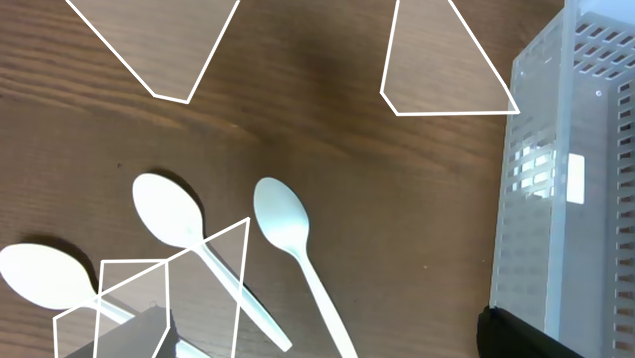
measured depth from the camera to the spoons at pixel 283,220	29.9 centimeters
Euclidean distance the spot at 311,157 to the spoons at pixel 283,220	5.8 centimeters
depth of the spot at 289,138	32.1 centimeters
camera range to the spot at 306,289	29.5 centimeters
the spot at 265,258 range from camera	29.7 centimeters
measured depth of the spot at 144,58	32.3 centimeters
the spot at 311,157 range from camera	32.0 centimeters
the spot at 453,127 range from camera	34.1 centimeters
